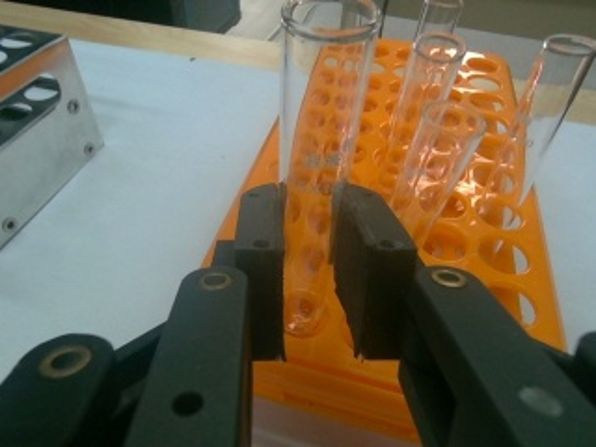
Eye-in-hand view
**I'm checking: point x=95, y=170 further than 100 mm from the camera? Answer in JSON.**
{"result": true}

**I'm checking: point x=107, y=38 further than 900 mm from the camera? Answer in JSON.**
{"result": false}

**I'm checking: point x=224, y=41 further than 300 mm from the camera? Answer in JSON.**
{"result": true}

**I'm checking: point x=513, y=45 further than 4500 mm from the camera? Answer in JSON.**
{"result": false}

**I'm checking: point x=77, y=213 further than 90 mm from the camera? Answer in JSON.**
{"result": true}

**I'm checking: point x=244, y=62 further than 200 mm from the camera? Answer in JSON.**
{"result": true}

